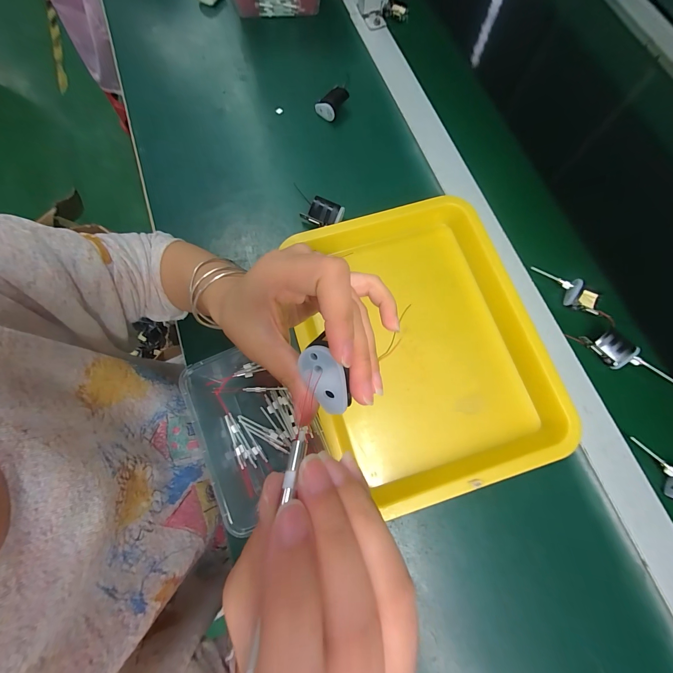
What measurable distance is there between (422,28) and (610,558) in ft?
2.745

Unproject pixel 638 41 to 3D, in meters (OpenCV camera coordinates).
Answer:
(0.510, -0.498, 0.496)

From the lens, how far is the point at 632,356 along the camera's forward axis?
0.342 m

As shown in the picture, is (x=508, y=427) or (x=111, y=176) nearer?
(x=508, y=427)

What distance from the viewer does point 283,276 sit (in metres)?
0.130

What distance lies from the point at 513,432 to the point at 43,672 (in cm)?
39.4

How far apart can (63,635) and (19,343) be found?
17.3 centimetres

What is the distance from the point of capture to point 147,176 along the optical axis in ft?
1.364

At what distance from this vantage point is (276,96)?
0.454 m

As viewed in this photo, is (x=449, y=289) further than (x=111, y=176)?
No

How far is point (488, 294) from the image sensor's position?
1.237ft

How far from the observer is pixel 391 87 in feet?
1.572

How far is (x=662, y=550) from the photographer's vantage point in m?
0.301

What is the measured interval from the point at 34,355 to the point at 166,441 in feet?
0.455

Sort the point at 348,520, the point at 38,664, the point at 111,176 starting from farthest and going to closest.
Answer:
the point at 111,176
the point at 38,664
the point at 348,520

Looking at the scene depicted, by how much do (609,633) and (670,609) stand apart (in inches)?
2.46

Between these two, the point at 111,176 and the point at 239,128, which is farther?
the point at 111,176

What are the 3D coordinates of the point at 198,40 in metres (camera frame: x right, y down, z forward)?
(-0.233, -0.500, 0.497)

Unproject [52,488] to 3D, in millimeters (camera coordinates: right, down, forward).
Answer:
(-170, 91, 176)

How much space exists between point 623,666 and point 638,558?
3.84 inches

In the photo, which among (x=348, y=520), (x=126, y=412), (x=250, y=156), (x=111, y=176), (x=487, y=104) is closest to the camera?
(x=348, y=520)

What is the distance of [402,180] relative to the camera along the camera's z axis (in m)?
0.424

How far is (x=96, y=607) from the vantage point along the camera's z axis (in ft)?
0.597
